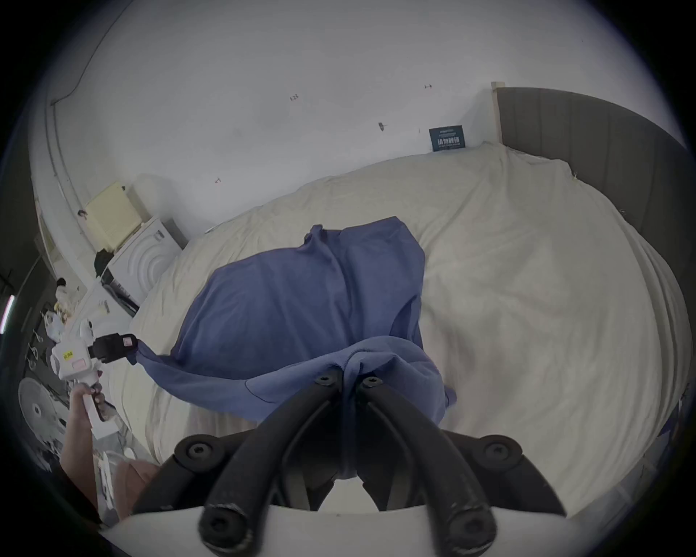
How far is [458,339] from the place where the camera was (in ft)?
0.739

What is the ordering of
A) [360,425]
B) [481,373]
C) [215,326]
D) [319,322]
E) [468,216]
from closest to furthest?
[360,425] → [481,373] → [319,322] → [468,216] → [215,326]

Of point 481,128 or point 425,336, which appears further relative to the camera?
point 481,128

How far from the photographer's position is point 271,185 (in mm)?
1034

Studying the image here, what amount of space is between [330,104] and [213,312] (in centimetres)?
96.7

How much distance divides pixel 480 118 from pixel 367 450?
122.7 cm

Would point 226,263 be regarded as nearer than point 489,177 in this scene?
No

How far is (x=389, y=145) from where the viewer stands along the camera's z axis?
85.2 centimetres

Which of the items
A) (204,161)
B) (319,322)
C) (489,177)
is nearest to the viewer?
(319,322)

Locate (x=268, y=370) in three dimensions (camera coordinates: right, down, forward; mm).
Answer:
(-123, 141, 283)

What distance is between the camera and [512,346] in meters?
0.189

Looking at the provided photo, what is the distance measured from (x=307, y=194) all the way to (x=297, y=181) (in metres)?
0.267

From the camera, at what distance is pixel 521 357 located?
0.175 meters

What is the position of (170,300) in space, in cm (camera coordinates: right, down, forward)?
(-70.6, 8.6, 62.0)

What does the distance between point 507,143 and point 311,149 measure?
0.945m

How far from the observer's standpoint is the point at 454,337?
0.230m

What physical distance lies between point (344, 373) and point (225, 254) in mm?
750

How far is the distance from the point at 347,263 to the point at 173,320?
59.9 centimetres

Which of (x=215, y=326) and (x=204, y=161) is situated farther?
(x=204, y=161)

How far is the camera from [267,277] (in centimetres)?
43.8

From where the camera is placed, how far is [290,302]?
35.6cm

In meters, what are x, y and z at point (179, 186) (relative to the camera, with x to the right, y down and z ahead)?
(-1.163, -0.635, 1.018)

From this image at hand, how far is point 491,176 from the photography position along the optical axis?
44.7cm
